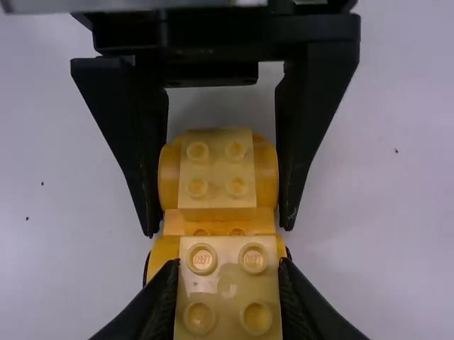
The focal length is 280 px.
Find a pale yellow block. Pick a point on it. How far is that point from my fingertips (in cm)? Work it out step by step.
Where the fingertips would meet: at (229, 275), depth: about 9.5 cm
Pale yellow block: at (228, 300), depth: about 8.4 cm
Forward = object depth - fingertip depth = 8.4 - 9.5 = -1.1 cm
Right of the fingertips: about -0.1 cm
Down from the fingertips: about 0.4 cm
Distance = sqrt(forward^2 + right^2 + down^2) = sqrt((-1.1)^2 + (-0.1)^2 + 0.4^2) = 1.2 cm
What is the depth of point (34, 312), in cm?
13.1
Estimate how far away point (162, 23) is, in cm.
9.2
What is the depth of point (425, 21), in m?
0.214
